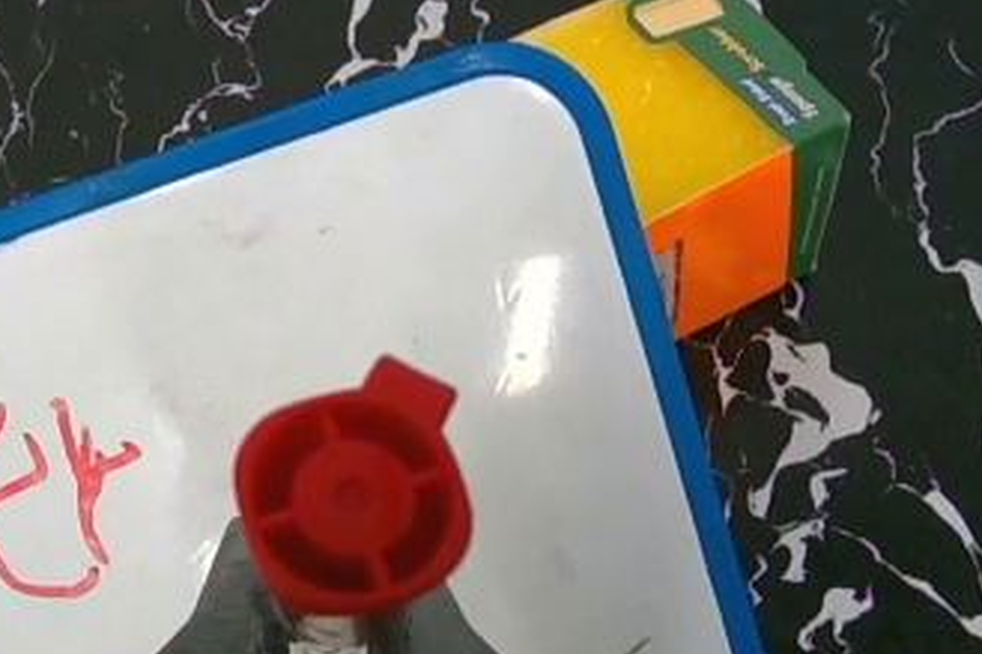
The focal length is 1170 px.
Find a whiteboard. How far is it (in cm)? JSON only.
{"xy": [13, 398], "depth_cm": 21.6}
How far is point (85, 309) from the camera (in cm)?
21.3
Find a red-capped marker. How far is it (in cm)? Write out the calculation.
Position in the image: (350, 488)
Opposite edges: (339, 392), (369, 620)
Size in the image = √((369 - 339)² + (620 - 392)²) = 230 px
Actual size ≈ 1.6 cm
Depth = focal length · actual size / size in the image = 1170 · 1.6 / 230 = 8.1 cm
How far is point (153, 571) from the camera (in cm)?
22.1
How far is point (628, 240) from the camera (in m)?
0.210
